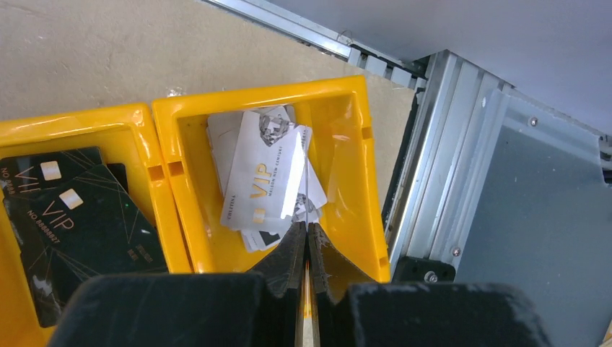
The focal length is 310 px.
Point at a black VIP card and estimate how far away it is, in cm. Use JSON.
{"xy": [35, 173], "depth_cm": 18.8}
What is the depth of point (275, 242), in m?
0.250
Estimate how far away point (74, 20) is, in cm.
19.7
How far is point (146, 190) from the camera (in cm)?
21.5
